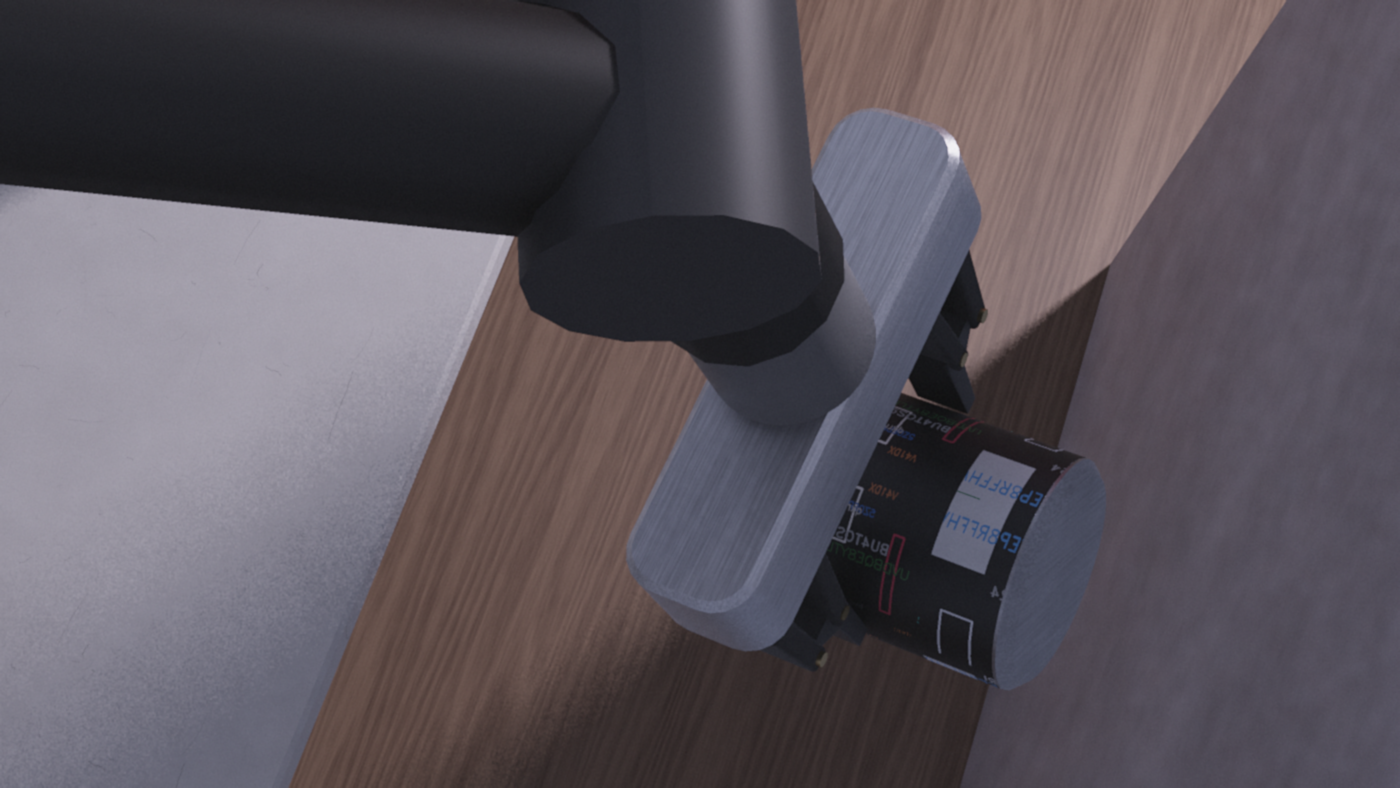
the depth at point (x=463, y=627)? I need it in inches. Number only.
59.5

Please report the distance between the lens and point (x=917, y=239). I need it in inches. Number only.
24.5

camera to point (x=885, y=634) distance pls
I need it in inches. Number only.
28.2

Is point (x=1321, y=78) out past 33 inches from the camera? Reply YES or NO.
YES

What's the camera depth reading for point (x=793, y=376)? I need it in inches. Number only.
22.9

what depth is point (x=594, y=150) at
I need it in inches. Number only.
19.0

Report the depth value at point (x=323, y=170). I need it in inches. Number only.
18.4

